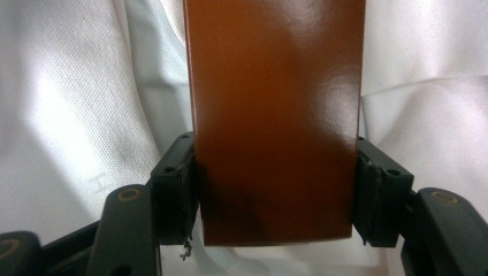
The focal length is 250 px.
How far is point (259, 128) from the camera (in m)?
0.074
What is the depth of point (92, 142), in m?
0.104
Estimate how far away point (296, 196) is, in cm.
7.8
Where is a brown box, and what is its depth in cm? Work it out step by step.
Location: (276, 115)
Endpoints: (193, 123), (357, 123)
Apparent size = 357 - 193 = 164 px
Real size ≈ 4.8 cm
Distance from the camera = focal length * real size / apparent size = 250 * 4.8 / 164 = 7.3 cm
